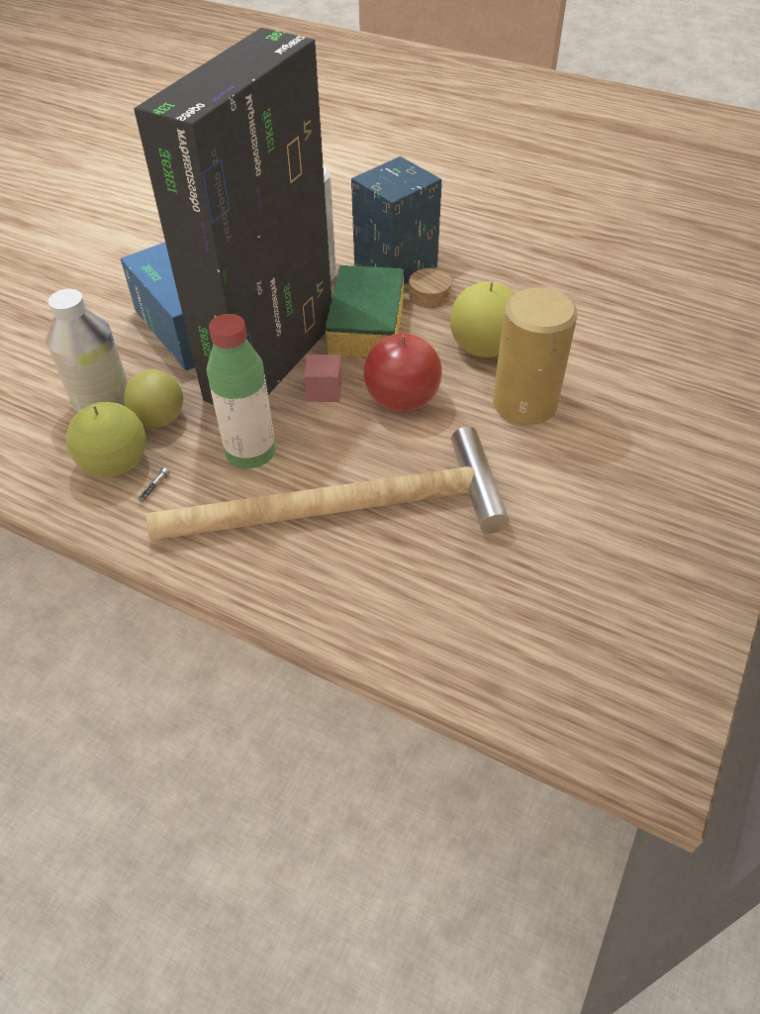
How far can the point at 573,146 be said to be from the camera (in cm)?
118.3

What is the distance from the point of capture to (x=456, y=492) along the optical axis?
0.75 meters

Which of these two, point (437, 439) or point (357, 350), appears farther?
point (357, 350)

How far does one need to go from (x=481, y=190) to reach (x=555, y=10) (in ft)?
4.77

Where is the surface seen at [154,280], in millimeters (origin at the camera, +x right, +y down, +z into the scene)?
(-237, -238, 864)

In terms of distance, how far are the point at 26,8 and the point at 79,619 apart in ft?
3.74

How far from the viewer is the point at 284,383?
86.6 centimetres

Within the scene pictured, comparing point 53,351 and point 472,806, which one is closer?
point 53,351

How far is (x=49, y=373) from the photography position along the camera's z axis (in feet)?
2.88

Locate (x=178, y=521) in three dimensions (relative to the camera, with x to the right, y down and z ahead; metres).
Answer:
(-0.177, 0.013, 0.719)

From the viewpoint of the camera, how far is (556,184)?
1.12 metres

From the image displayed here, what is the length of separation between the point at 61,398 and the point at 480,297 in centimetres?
44.7

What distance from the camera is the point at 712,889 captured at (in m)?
0.62

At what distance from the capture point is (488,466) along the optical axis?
2.486 ft

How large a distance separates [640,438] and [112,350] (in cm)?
52.1

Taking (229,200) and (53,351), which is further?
(53,351)

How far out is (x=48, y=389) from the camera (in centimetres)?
86.3
